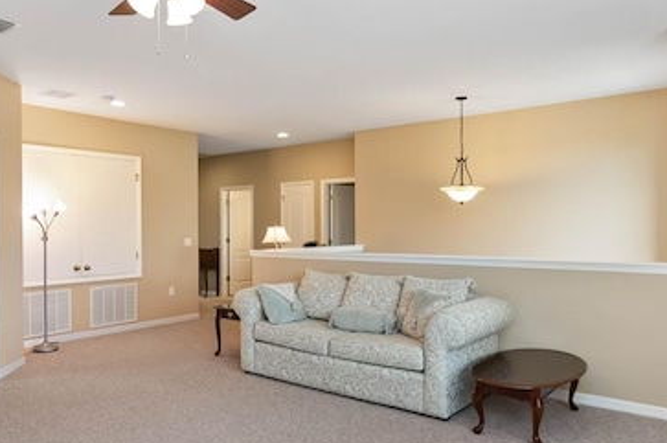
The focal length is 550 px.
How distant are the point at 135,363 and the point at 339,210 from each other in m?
4.48

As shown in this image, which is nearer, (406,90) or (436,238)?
(406,90)

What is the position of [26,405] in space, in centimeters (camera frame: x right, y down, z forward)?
(-232, 139, 407)

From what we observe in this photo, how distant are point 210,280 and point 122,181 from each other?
4.05 meters

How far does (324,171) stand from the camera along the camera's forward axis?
8642mm

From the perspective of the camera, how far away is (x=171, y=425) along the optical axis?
12.0 feet

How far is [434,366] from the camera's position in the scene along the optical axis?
3784 millimetres

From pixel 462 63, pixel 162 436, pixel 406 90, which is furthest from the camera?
pixel 406 90

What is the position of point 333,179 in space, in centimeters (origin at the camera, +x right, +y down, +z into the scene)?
(-1, -64, 855)

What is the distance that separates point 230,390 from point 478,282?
2248mm

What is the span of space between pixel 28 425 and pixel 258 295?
2.10m

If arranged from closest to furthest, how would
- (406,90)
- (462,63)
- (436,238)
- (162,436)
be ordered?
(162,436) < (462,63) < (406,90) < (436,238)

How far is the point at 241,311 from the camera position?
16.4 feet

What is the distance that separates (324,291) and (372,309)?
62 cm

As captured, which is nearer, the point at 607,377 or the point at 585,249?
the point at 607,377

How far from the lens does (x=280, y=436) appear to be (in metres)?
3.48

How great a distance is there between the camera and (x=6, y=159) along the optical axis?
4.91 metres

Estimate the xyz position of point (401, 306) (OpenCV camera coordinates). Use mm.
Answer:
(561, 708, 4612)

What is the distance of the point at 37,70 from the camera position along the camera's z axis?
15.5 ft

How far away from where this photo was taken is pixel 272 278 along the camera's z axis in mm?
6149

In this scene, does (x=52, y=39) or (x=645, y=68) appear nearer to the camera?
(x=52, y=39)

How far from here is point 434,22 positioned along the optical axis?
379cm

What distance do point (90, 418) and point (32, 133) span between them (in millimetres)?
3709
